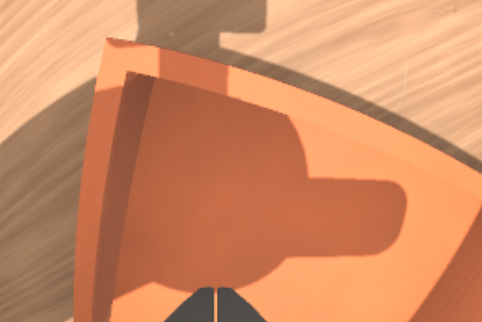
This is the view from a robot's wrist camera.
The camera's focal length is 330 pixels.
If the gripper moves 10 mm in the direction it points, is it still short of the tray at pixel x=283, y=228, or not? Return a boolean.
True
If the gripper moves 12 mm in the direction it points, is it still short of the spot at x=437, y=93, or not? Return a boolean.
True
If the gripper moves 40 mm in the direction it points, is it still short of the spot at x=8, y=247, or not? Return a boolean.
False
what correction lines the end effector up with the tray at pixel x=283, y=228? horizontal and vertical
Right by 25 mm, up by 11 mm
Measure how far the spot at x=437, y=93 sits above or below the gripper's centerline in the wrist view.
Up by 66 mm
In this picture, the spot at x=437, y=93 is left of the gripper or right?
Right
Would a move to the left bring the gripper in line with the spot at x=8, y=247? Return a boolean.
True
